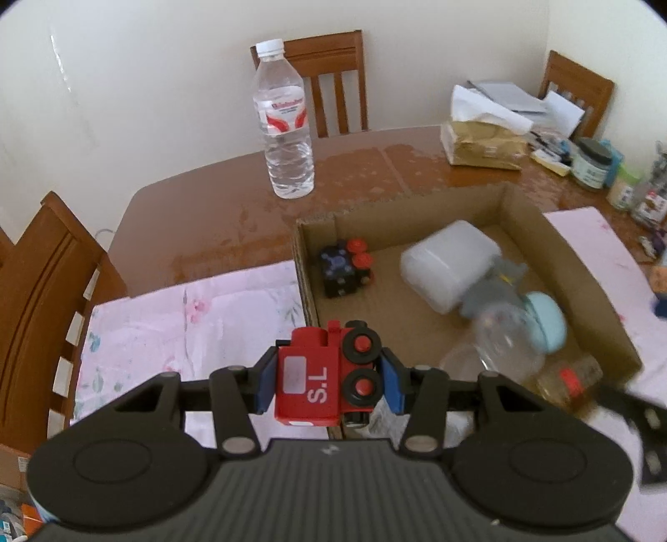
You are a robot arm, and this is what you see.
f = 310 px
The distance from the camera to pixel column 152, row 149 is 1.012 m.
In the real scene, pixel column 551, row 362 and pixel column 404, row 219 are separated by 0.204 m, point to point.
The nearer to the camera, of pixel column 404, row 219 and pixel column 358, row 188, is pixel column 404, row 219.
Pixel column 490, row 383 is at a depth of 0.085 m.
Looking at pixel column 551, row 362 and pixel column 354, row 185, what sits nearer the lens is pixel column 551, row 362.
The vector from pixel column 358, row 188 to pixel column 354, row 185 has a length of 0.010 m.
The distance from the camera to pixel column 431, row 292 is 0.270 m.
